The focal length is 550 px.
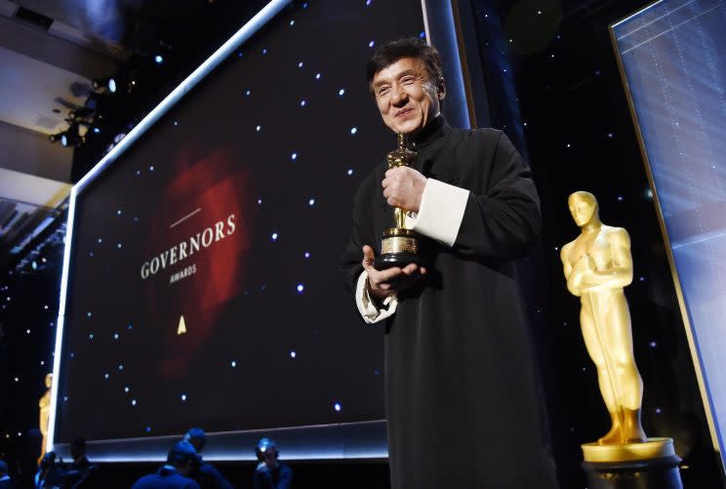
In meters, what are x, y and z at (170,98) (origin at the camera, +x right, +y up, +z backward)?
(-1.66, 1.26, -4.75)

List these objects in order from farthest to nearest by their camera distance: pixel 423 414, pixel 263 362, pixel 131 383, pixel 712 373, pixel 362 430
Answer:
pixel 131 383, pixel 263 362, pixel 362 430, pixel 712 373, pixel 423 414

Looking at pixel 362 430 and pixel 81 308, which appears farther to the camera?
pixel 81 308

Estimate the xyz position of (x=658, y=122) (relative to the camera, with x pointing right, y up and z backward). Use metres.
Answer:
(1.32, 0.55, -2.46)

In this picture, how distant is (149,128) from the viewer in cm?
498

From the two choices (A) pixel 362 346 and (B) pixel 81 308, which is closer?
(A) pixel 362 346

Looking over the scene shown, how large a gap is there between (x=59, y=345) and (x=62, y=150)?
2935mm

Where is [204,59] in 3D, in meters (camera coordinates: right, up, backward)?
(-1.27, 1.49, -4.42)

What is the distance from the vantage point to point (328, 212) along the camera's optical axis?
3.00 meters

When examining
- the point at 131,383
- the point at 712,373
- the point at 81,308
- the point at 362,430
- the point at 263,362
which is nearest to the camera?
the point at 712,373

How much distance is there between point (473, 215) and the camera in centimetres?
89

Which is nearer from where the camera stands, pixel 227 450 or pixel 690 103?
pixel 690 103

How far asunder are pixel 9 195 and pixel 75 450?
14.9 feet

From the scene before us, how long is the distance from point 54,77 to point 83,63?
36 cm

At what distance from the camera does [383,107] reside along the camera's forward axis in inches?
45.3

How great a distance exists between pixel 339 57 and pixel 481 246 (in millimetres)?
2608

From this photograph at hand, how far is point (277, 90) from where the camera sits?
3.65m

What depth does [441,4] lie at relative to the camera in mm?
2600

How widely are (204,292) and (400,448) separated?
125 inches

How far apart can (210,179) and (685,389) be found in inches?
127

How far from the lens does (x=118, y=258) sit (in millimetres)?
4941

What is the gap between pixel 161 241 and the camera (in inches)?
175

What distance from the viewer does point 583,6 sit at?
2688 millimetres
